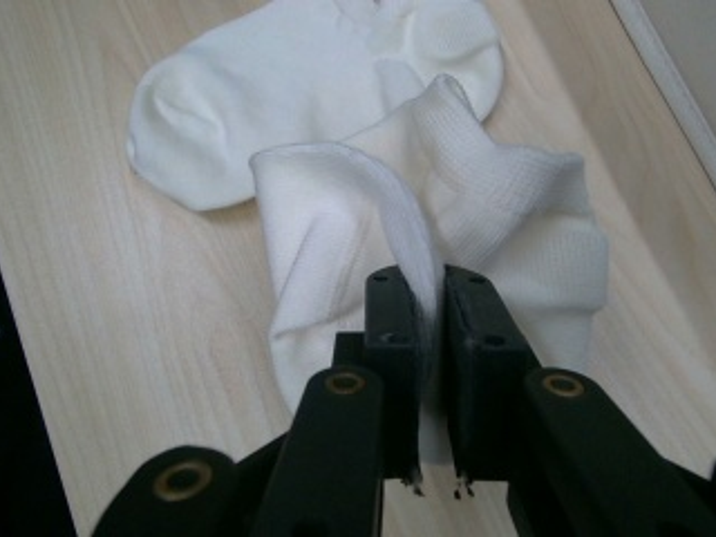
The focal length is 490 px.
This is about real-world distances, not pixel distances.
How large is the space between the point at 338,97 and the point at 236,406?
130 millimetres

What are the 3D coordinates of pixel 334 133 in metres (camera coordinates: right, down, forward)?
(-0.009, -0.056, 0.201)

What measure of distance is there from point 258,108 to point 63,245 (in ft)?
0.315

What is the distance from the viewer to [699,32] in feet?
0.581

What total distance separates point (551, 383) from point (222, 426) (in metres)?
0.143

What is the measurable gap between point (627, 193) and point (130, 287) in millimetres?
200

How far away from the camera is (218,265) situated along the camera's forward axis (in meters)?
0.193

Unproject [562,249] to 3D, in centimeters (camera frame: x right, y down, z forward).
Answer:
(4.0, -0.4, 9.3)

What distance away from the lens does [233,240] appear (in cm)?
19.5

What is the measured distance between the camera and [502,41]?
8.09 inches

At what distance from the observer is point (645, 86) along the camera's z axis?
0.198 meters

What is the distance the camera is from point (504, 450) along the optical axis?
0.073 metres

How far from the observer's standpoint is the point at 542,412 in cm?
6.2

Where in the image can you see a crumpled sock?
(439, 245)

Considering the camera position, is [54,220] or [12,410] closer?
[54,220]

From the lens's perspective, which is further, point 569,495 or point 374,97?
point 374,97

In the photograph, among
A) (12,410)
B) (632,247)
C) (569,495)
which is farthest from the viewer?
(12,410)

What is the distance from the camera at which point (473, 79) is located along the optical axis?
20.1cm
